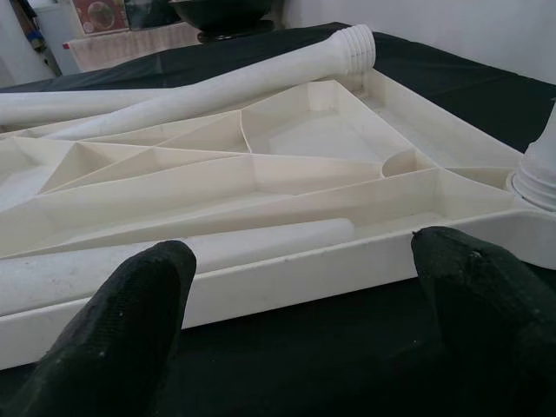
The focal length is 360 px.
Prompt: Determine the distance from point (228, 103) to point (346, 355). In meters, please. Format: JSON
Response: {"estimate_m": 0.298}

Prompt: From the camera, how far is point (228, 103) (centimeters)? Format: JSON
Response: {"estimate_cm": 37.7}

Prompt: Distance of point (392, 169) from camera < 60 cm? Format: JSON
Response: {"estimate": true}

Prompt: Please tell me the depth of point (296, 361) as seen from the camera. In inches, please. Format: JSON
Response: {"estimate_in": 6.2}

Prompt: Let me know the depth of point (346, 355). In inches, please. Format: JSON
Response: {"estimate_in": 6.2}

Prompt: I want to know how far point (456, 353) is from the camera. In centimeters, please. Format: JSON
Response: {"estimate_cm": 7.8}

